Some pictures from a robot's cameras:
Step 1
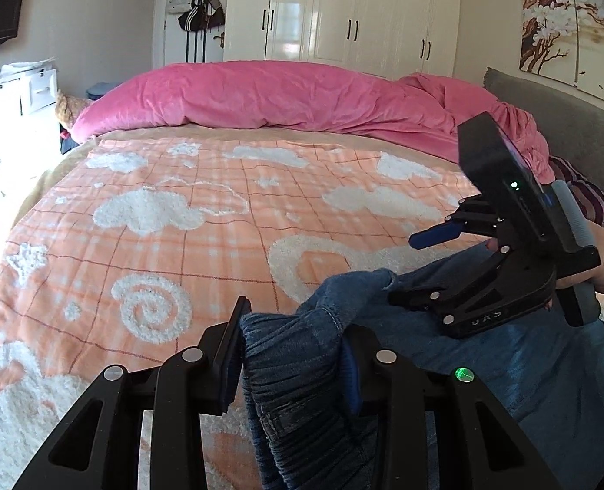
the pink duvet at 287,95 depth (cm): 62.8
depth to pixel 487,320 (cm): 13.1
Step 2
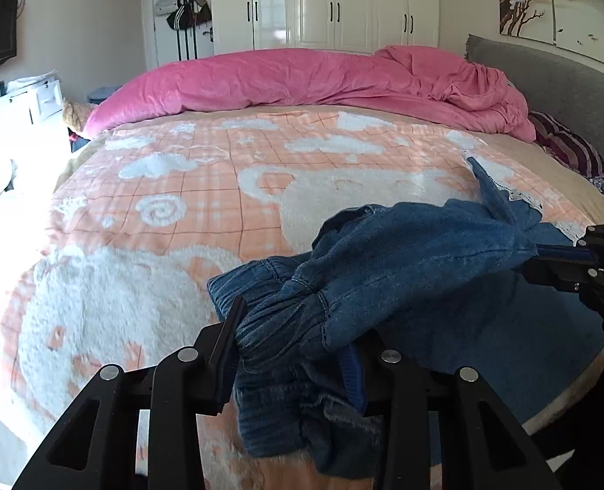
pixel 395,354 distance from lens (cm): 7.9
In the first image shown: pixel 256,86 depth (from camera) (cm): 60.3
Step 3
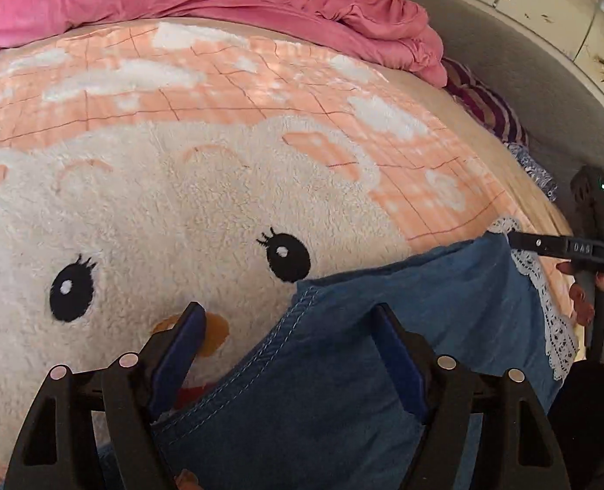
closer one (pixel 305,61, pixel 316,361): pixel 316,361
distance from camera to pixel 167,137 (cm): 16.2
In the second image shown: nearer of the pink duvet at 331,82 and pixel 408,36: pink duvet at 331,82
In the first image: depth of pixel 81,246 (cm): 20.7
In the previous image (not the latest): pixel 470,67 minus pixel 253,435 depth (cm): 62.1
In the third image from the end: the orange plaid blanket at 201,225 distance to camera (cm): 26.5
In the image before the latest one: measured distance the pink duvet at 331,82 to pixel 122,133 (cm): 65.0
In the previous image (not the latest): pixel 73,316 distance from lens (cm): 16.1
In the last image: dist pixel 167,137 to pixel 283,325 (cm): 15.1
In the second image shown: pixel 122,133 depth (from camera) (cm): 55.9
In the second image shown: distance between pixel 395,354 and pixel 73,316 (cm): 24.1
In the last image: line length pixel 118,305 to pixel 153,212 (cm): 5.5
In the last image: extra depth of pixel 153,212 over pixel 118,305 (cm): 3.2
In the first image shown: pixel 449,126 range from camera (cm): 68.7
